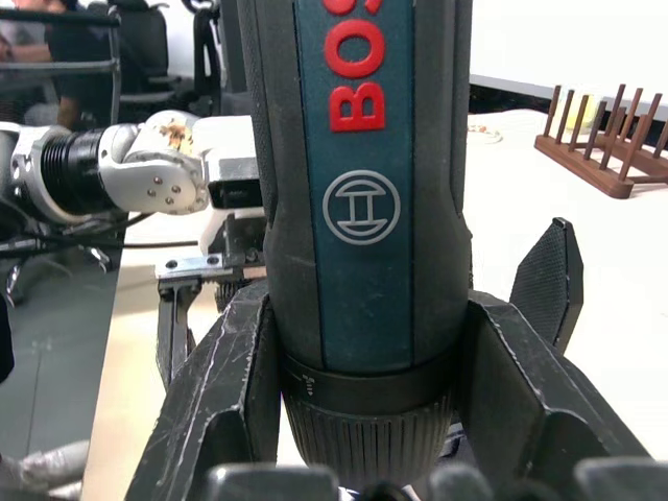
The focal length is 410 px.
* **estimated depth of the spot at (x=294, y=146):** 6.3 centimeters.
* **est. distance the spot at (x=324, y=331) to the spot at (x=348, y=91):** 3.9 centimeters.
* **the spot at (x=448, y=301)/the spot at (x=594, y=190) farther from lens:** The spot at (x=594, y=190).
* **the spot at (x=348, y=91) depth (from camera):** 5.9 centimeters.
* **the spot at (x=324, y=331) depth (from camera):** 7.0 centimeters.
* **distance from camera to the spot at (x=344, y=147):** 6.1 centimeters.
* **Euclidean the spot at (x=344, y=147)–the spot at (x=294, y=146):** 0.8 centimeters.
